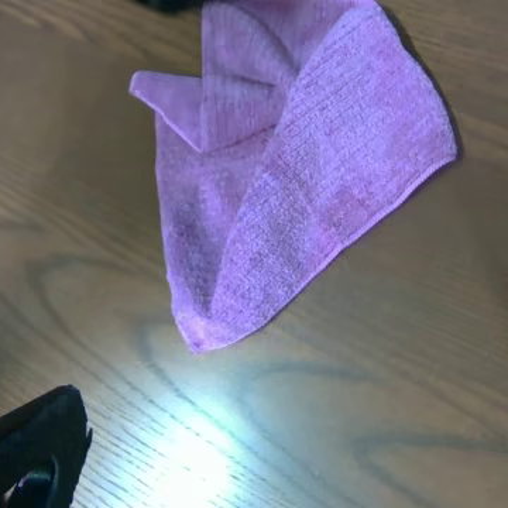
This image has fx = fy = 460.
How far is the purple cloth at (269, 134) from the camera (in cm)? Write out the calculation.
Physical span ≈ 23.8 cm
Edge pixels: (162, 229), (392, 27)
Apparent span = √((392 - 162)² + (229 - 27)²) = 306 px
Distance = focal length · physical span / apparent span = 460 · 23.8 / 306 = 35.8 cm
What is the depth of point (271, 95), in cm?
36.8
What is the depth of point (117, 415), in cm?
34.8
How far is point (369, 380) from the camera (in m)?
0.32
